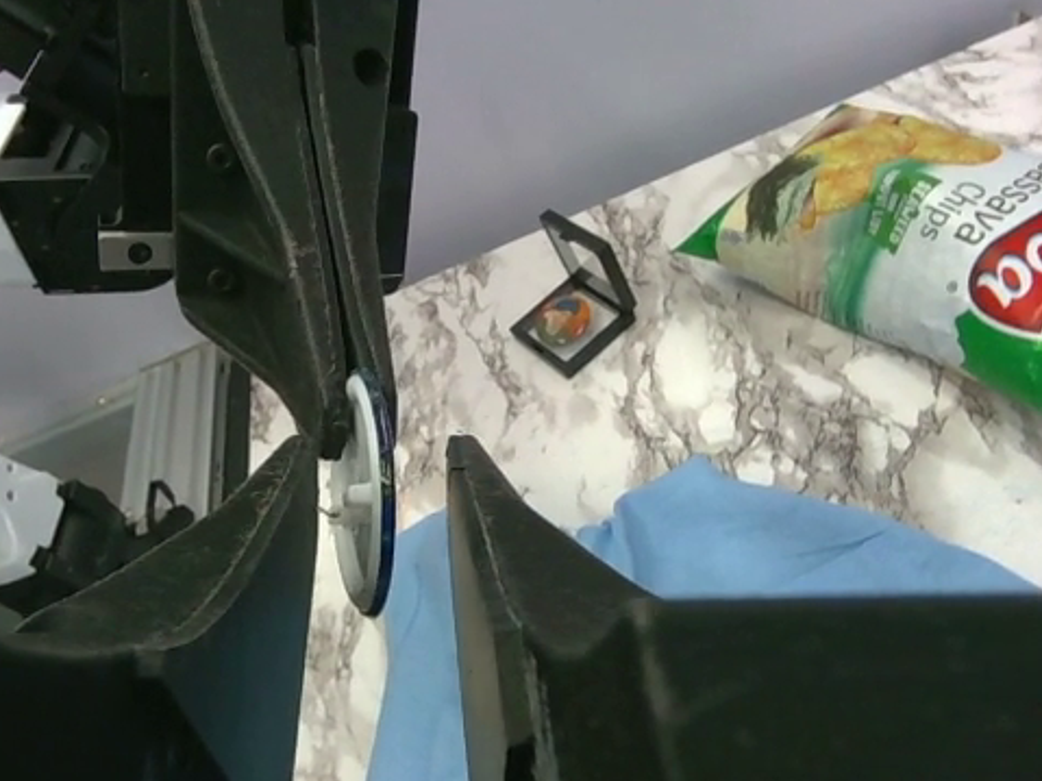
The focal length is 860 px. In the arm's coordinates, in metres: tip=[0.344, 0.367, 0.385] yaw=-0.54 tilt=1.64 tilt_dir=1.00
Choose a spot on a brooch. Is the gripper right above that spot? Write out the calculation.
Brooch: pixel (364, 516)
Going straight down, the gripper lands at: (382, 454)
Error right in the image ≈ -0.004 m
Error up in the image ≈ -0.011 m
Image right, in the arm's axes = (cos(yaw), sin(yaw)) = (cos(-0.54), sin(-0.54)) = (0.858, -0.514)
Image up, in the arm's axes = (-sin(yaw), cos(yaw)) = (0.514, 0.858)
Move = error right · image right + error up · image up = -0.004 · (0.858, -0.514) + (-0.011) · (0.514, 0.858) = (-0.009, -0.007) m
Target = tip + move = (0.344, 0.367) + (-0.009, -0.007) = (0.335, 0.360) m
Distance to move = √((-0.009)² + (-0.007)²) = 0.011 m
Lined up (within 0.02 m)? 0.011 < 0.02, so yes
